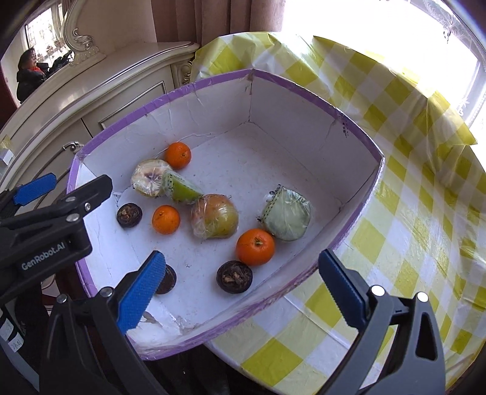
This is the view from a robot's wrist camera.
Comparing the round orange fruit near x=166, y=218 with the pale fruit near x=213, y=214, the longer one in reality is the pale fruit.
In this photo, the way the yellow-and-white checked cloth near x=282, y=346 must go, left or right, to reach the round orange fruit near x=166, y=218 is left.
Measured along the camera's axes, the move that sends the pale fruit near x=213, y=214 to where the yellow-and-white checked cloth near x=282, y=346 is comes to 0.084 m right, 0.162 m down and 0.049 m back.
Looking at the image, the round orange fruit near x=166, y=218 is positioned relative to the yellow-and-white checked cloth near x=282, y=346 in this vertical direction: up.
